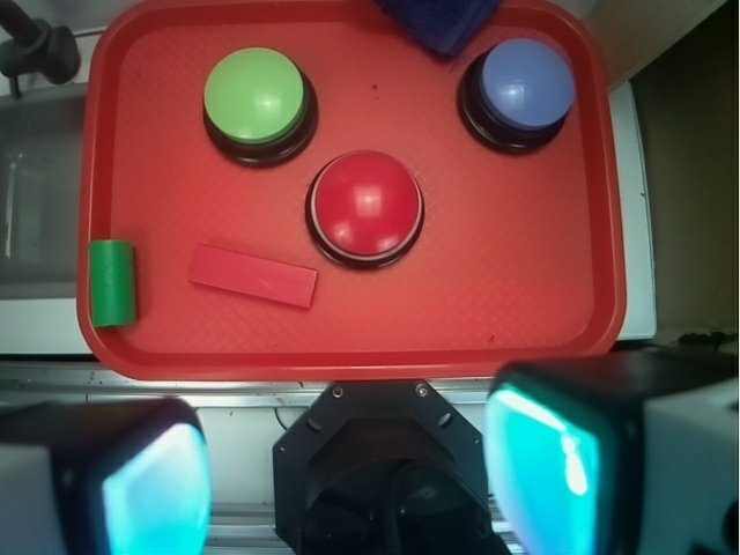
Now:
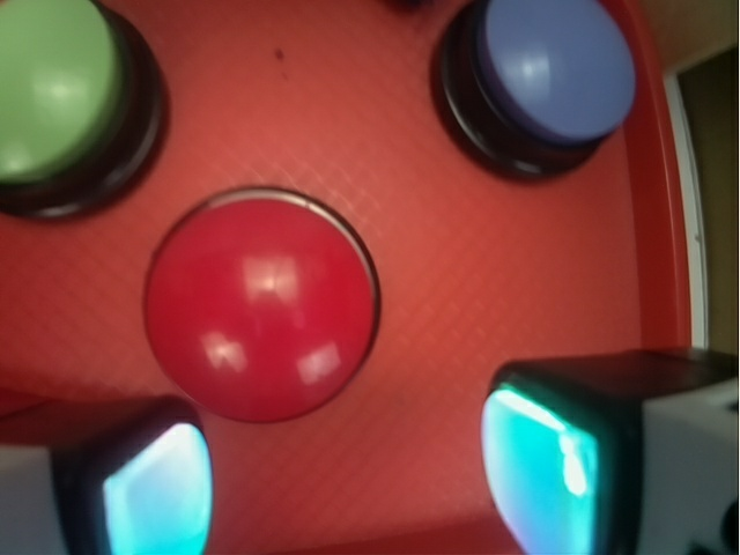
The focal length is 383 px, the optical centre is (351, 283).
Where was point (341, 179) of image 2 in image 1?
[405, 151]
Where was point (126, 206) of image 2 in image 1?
[297, 161]
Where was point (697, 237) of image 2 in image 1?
[642, 194]
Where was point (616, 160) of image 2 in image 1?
[575, 142]
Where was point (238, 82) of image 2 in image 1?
[354, 101]
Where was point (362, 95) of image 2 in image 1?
[418, 107]
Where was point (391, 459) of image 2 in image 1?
[427, 303]
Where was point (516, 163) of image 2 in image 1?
[502, 142]
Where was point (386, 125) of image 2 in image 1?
[430, 123]
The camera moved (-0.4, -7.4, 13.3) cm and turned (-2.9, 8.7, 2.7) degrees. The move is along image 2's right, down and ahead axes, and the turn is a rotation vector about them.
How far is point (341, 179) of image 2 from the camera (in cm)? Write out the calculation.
Same point in image 1: (405, 151)
Lens distortion: small
Without the rotation = (405, 151) rotated by (2.9, -8.7, -2.7) degrees = (340, 129)
Shift in y = 129 - 179 = -50 px
Pixels from centre = 129 - 283 = -154 px
Depth = (focal length * move down - pixels from centre * move ahead) / shift = (383 * (-7.4) - (-154) * 13.3) / (-50) = (-2834.2 - (-2048.2)) / (-50) = -786 / (-50) = 15.7 cm
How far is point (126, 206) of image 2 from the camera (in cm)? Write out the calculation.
Same point in image 1: (297, 161)
Lens distortion: small
Without the rotation = (297, 161) rotated by (2.9, -8.7, -2.7) degrees = (228, 139)
Shift in x = 228 - 126 = 102 px
Pixels from centre = 228 - 351 = -123 px
Depth = (focal length * move right - pixels from centre * move ahead) / shift = (383 * (-0.4) - (-123) * 13.3) / 102 = (-153.2 - (-1635.9)) / 102 = 1482.7 / 102 = 14.5 cm
